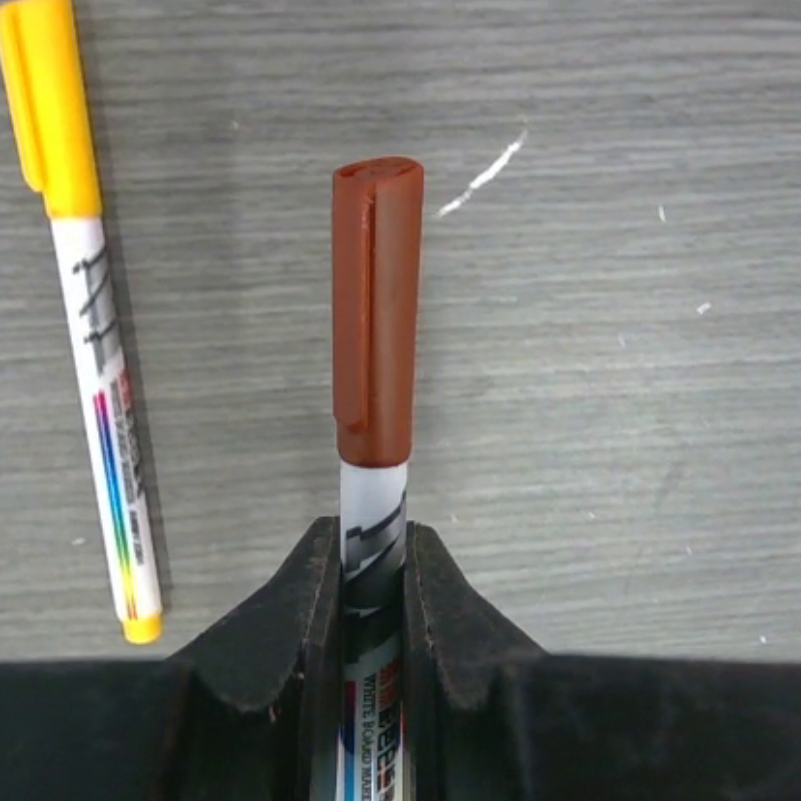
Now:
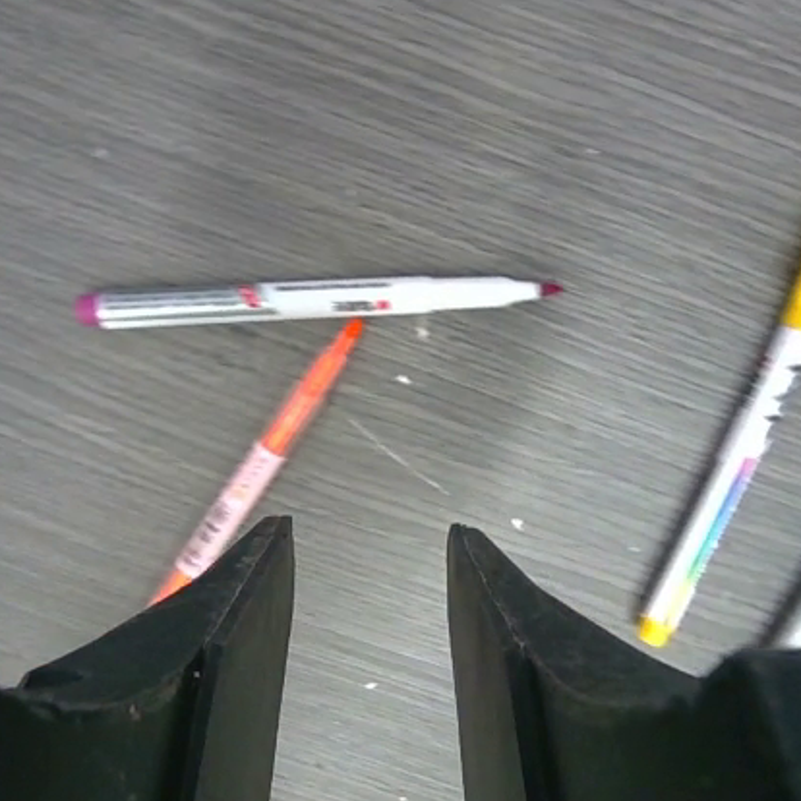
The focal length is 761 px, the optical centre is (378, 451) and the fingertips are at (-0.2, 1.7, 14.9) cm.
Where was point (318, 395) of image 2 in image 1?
out of view
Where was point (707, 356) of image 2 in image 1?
[9, 292]
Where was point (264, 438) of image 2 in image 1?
out of view
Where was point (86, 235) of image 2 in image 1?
out of view
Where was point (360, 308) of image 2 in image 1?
out of view
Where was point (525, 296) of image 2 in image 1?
out of view
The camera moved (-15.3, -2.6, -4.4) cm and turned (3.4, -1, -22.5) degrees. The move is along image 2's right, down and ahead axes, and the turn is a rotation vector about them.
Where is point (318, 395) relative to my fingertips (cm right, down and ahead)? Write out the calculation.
Match in image 1: out of view, so can't triangulate
Depth ≈ 21.7 cm
Right of the camera = (x - centre x) × depth / focal length = (318 - 378) × 21.7 / 761 = -1.7 cm
Down from the camera = (y - centre y) × depth / focal length = (395 - 451) × 21.7 / 761 = -1.6 cm
Offset = (right, down, depth) - fingertips = (-1.7, -1.6, 21.7) - (-0.2, 1.7, 14.9) = (-1.5, -3.3, 6.8) cm
Between the fingers? no
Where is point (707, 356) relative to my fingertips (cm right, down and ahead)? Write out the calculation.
Match in image 1: (9, 292)
Lens distortion: small
With the camera's turn undone = (9, 292) rotated by (-3.4, 1, 22.5) degrees = (108, 215)
Parallax in x = 108 - 707 = -599 px
Pixels from centre = 108 - 378 = -270 px
Depth = (focal length × move right - pixels from centre × move ahead) / parallax = (761 × (-15.3) - (-270) × (-4.4)) / (-599) = (-11643.3 - 1188) / (-599) = -12831.3 / (-599) = 21.4 cm
Right of the camera = (x - centre x) × depth / focal length = (707 - 378) × 21.4 / 761 = 9.3 cm
Down from the camera = (y - centre y) × depth / focal length = (356 - 451) × 21.4 / 761 = -2.7 cm
Offset = (right, down, depth) - fingertips = (9.3, -2.7, 21.4) - (-0.2, 1.7, 14.9) = (9.5, -4.4, 6.5) cm
Between the fingers? no
